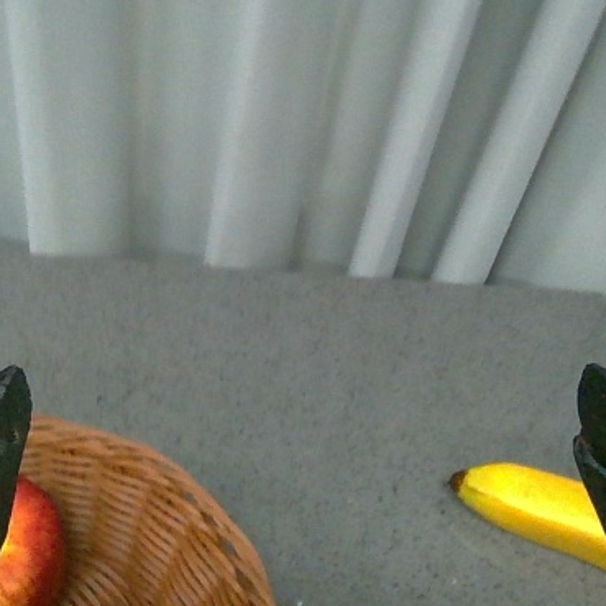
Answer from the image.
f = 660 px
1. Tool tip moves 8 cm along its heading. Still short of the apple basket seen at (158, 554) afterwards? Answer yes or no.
yes
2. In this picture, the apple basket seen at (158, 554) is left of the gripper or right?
left
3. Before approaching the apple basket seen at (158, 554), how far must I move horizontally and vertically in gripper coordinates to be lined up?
4.4 cm to the left, then 21.1 cm down
